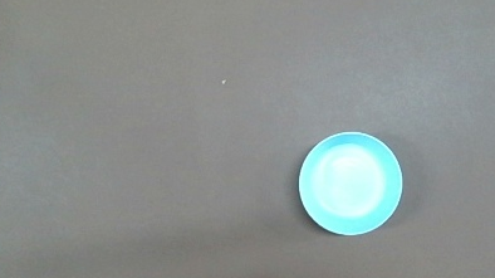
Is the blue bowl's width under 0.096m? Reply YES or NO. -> NO
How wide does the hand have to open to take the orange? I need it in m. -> orange not found
